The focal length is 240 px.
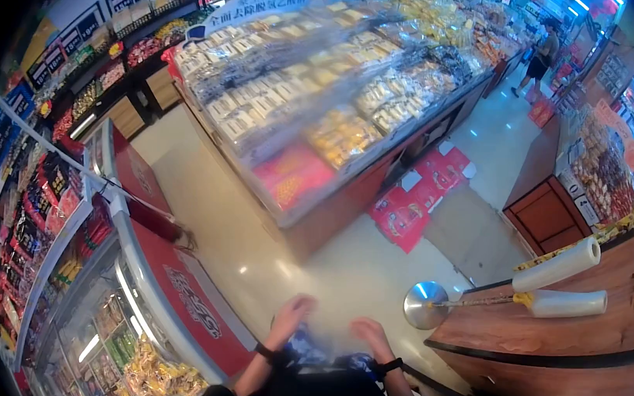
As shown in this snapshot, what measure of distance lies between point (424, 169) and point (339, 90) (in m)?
1.27

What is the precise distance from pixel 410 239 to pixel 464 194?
0.62 metres

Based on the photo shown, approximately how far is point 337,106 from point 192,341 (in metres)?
1.03

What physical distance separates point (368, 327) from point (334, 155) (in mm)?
605

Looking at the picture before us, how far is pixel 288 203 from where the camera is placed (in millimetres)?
858

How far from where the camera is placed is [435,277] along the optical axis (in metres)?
1.56

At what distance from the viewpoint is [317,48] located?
0.90 meters

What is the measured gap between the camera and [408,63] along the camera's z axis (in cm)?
107.1

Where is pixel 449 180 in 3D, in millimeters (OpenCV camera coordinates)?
(1094, -157, 1760)

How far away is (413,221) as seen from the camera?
5.415 ft

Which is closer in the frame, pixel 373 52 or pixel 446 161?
pixel 373 52

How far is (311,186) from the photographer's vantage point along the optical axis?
86.9 centimetres

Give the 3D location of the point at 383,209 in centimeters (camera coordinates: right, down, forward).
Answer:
(48.1, 8.0, 168.9)

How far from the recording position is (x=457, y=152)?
1.94 meters

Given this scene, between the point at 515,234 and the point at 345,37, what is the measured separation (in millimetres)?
1983

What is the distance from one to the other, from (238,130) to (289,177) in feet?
0.87

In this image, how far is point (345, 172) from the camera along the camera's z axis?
0.95 m

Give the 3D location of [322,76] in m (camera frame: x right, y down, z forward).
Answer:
(0.016, -0.479, 0.855)

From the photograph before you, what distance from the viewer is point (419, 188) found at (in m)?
1.75
